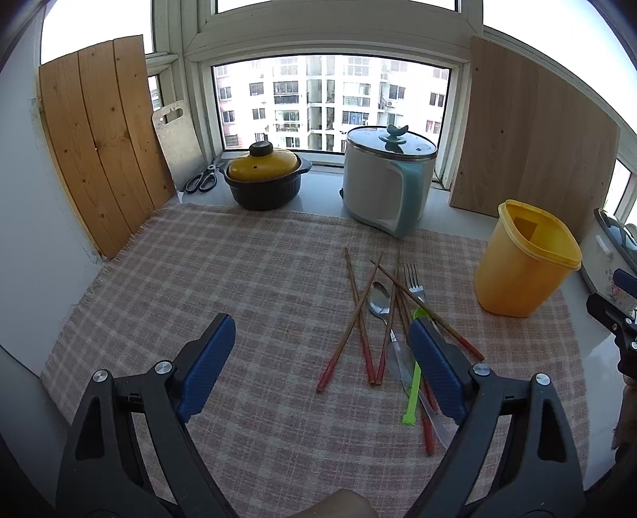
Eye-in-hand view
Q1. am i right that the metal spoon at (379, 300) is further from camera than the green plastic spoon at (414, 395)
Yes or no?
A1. Yes.

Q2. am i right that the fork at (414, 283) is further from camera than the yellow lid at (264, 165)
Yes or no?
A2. No.

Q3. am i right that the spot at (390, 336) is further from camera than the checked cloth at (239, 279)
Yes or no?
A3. No.

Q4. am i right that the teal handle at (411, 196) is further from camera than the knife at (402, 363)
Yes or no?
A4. Yes.

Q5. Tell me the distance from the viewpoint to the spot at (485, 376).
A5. 6.1 centimetres.

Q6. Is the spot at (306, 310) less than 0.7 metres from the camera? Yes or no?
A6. Yes.

